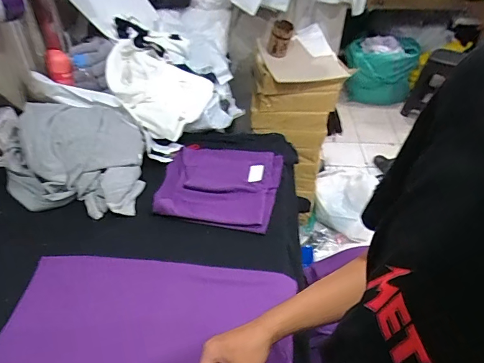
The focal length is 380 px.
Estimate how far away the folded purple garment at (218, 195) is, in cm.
95.0
